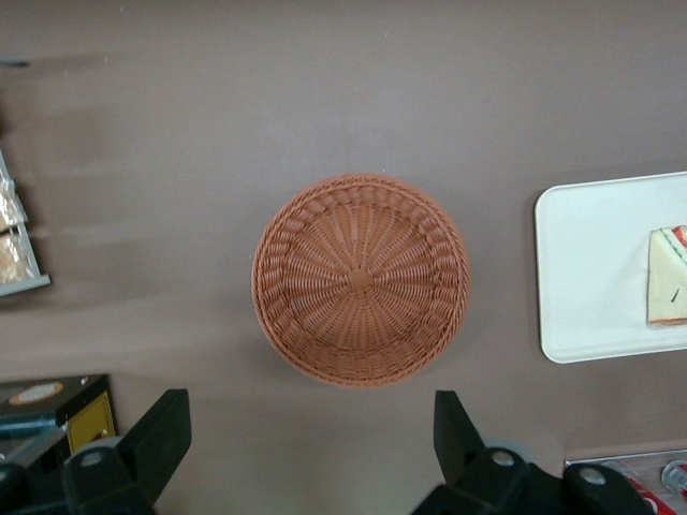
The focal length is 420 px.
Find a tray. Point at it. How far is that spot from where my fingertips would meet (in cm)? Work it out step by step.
Where the fingertips would meet: pixel (315, 396), depth ≈ 16.3 cm
Tray: pixel (590, 269), depth ≈ 61.4 cm
Forward = object depth - fingertip depth = 61.4 - 16.3 = 45.1 cm
Right of the fingertips ≈ 37.5 cm
Down from the fingertips ≈ -4.2 cm
Total distance = √(forward² + right² + down²) = √(45.1² + 37.5² + (-4.2)²) = 58.8 cm
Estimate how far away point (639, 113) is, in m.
0.584
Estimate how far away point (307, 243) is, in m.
0.591
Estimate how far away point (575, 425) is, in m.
0.653
